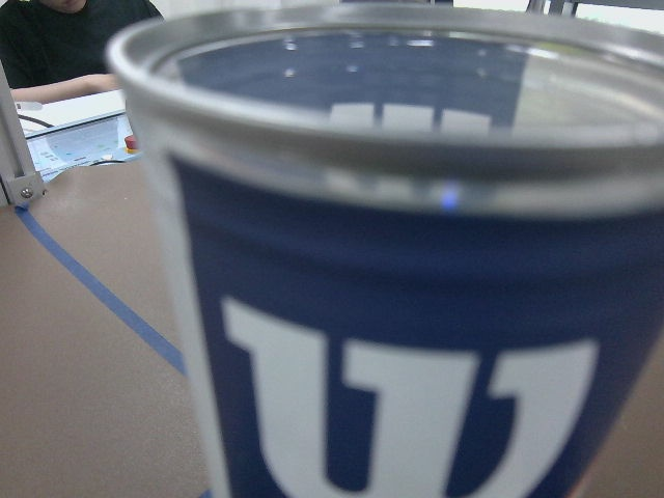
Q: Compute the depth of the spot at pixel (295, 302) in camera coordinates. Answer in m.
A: 0.124
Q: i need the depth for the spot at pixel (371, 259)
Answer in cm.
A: 11.6
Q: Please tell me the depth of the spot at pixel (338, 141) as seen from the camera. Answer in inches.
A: 4.6
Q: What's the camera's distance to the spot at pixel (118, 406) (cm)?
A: 27.1
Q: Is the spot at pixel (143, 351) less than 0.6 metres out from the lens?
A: Yes.
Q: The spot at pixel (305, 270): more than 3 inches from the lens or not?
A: Yes.
